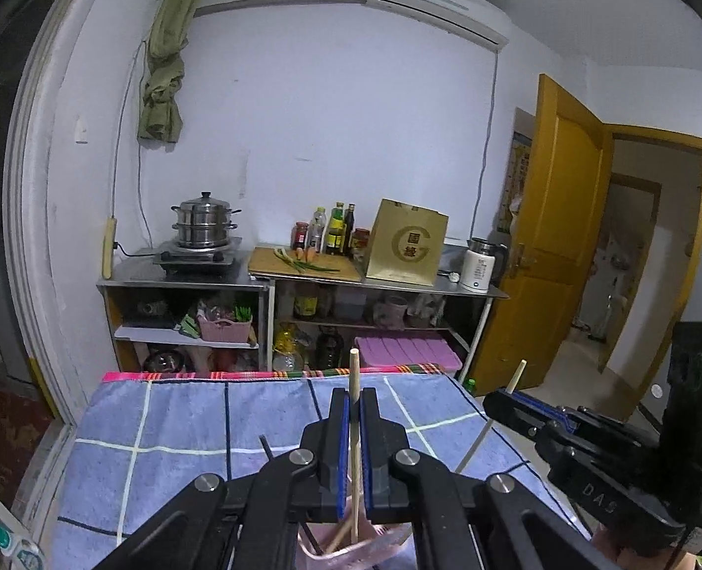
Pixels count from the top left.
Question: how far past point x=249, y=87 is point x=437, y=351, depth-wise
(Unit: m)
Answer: That's about 0.33 m.

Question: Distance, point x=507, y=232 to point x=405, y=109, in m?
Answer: About 0.96 m apart.

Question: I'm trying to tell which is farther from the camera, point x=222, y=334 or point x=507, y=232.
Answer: My answer is point x=507, y=232.

